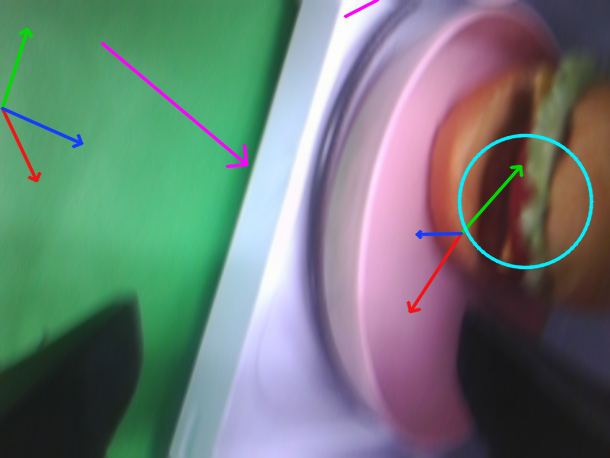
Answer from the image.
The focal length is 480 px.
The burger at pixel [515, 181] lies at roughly 7.8in from the camera.
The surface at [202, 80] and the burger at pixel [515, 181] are 5.3in apart.
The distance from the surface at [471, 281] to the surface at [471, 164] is 3.2in.
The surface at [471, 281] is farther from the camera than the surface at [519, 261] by 2.4in.
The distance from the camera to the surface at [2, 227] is 5.9in.
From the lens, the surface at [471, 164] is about 8.3in away.
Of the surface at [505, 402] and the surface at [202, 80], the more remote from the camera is the surface at [202, 80].
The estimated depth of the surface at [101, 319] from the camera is 3.9in.
